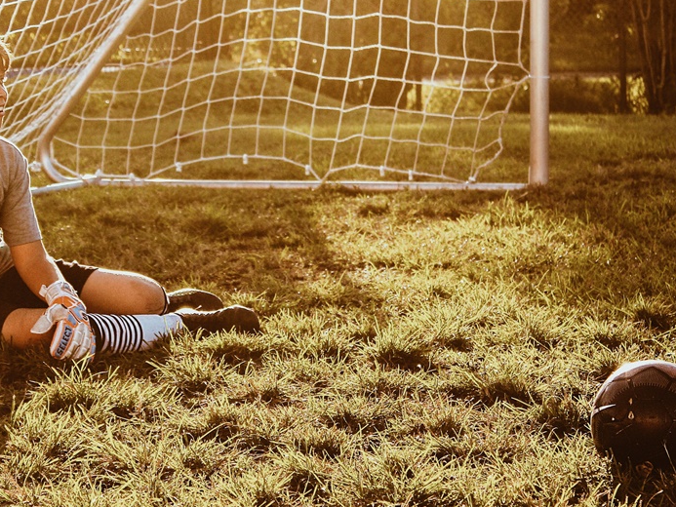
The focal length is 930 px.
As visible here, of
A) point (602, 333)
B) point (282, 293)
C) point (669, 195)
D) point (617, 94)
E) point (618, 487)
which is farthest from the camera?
point (617, 94)

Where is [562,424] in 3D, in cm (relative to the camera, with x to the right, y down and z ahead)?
(61, 47, 260)

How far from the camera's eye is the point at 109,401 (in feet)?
9.04

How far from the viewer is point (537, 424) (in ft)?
8.57

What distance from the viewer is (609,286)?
3722mm

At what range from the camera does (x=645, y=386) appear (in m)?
2.30

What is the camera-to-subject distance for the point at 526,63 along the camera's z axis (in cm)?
1332

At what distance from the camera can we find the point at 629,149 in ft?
22.7

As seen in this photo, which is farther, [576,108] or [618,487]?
[576,108]

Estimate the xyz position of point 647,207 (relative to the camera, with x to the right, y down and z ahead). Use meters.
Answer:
(1.62, -0.25, 4.99)

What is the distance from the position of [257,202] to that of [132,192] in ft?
2.99

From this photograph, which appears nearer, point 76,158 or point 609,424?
point 609,424

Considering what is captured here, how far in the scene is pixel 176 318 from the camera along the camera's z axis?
131 inches

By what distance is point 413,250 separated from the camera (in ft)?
14.5

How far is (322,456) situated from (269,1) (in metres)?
12.6

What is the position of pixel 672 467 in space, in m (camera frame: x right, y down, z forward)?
(0.79, 0.51, 2.28)

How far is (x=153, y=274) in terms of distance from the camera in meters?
4.19

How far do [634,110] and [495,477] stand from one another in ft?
33.6

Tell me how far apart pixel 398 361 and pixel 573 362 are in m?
0.55

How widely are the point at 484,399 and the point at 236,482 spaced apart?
0.86 meters

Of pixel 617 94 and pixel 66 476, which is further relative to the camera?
pixel 617 94

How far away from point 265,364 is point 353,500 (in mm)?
914

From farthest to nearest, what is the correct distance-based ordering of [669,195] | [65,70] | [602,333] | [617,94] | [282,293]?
[617,94] → [65,70] → [669,195] → [282,293] → [602,333]
